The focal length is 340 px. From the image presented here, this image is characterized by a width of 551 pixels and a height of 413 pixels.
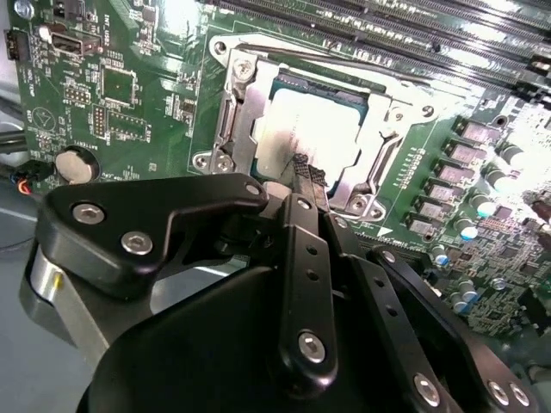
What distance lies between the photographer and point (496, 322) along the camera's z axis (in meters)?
0.21

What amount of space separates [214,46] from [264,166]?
0.06 metres

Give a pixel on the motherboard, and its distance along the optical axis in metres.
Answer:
(129, 94), 0.162 metres

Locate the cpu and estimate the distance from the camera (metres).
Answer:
[322,129], 0.151 metres

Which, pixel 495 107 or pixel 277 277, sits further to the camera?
pixel 495 107

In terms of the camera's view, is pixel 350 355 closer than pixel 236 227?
Yes

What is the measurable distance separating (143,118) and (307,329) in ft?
0.46

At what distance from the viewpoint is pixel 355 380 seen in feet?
0.23

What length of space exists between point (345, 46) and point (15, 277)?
0.622 feet

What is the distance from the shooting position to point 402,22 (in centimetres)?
13.1

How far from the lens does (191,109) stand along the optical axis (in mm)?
161

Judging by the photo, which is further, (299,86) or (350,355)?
(299,86)

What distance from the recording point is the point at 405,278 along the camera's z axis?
109mm

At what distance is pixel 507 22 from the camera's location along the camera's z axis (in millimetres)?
127

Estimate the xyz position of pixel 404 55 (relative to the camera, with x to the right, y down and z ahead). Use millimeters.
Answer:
(53, -61, 137)

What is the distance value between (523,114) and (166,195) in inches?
5.93

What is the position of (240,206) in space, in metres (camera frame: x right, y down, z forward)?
(-0.010, 0.001, 0.104)

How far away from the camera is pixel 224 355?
0.06 meters

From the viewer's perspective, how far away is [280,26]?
5.42 inches
